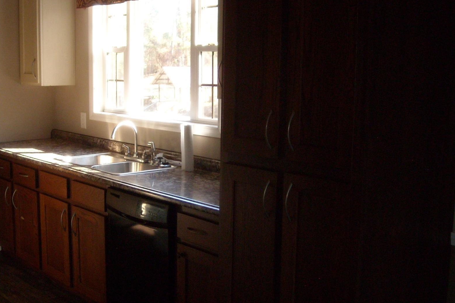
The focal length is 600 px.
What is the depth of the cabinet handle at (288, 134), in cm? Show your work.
Opposite edges: (293, 111), (292, 150)
Real size ≈ 14.8 cm
Size in the image = √((293 − 292)² + (150 − 111)²) = 39 px
Depth = focal length × real size ÷ size in the image = 600 × 14.8 ÷ 39 = 227.7 cm
